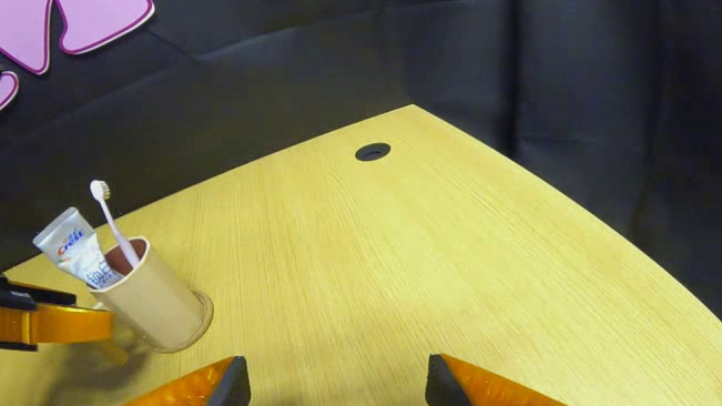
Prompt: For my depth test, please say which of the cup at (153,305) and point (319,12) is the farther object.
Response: point (319,12)

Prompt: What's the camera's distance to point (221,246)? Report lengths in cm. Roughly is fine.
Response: about 40 cm

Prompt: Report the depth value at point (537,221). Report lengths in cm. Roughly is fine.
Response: about 32 cm

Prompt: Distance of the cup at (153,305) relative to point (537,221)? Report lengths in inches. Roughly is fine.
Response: about 14 in

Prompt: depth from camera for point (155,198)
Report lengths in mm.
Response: about 565 mm

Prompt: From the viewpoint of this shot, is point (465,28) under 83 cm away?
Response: yep

